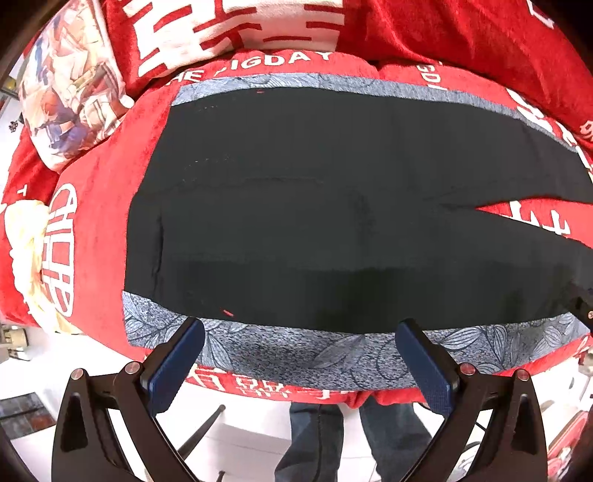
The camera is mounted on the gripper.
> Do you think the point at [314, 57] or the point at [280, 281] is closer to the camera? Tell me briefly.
Closer: the point at [280, 281]
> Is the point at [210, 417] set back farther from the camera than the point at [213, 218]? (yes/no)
yes
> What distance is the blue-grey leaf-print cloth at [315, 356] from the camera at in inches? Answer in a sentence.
I'd estimate 7.3in.
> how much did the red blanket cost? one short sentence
Can't tell the price from a photo.
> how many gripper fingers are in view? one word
Two
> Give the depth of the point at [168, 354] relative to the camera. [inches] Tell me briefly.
Roughly 3.0in from the viewpoint.
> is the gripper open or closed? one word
Open
